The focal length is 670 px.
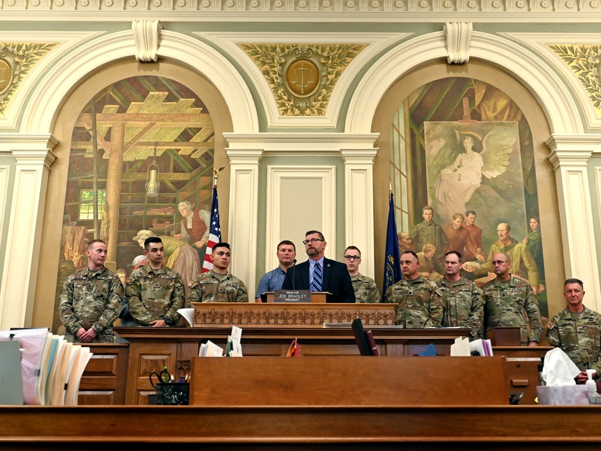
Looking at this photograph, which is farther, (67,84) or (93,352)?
(67,84)

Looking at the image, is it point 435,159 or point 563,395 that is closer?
point 563,395

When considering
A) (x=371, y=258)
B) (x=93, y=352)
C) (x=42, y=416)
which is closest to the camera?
(x=42, y=416)

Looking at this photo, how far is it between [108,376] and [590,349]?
4.57m

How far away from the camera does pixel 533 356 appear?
580 cm

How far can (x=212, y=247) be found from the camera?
757 centimetres

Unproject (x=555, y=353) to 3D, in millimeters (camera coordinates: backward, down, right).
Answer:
(-3232, 626, 1242)

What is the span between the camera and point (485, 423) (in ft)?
8.35

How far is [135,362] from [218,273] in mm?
1880

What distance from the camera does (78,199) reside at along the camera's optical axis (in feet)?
27.4

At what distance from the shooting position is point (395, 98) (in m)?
8.68

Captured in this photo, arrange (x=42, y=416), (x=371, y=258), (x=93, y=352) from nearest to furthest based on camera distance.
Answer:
1. (x=42, y=416)
2. (x=93, y=352)
3. (x=371, y=258)

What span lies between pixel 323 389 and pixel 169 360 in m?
2.69

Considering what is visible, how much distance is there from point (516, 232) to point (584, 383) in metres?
5.02

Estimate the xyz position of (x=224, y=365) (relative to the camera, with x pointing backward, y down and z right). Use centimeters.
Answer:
(-282, 59, -32)

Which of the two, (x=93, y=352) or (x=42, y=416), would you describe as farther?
(x=93, y=352)

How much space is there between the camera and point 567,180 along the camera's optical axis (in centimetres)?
812

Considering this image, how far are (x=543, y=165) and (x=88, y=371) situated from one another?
19.4ft

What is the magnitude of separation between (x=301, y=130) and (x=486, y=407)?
621 cm

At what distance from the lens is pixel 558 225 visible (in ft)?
26.7

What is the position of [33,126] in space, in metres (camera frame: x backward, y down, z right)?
(-8.47, -1.25, -3.36)

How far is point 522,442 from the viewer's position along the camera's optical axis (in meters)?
2.50

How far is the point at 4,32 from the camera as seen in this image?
346 inches
